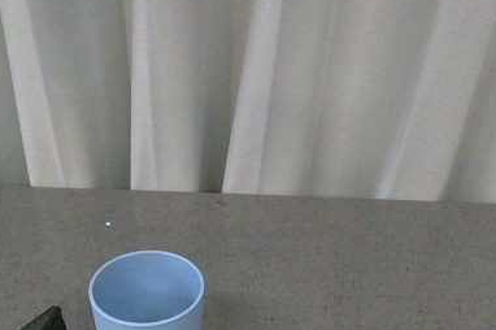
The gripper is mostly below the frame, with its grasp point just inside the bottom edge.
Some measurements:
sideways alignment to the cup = left 7 cm
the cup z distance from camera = 40 cm
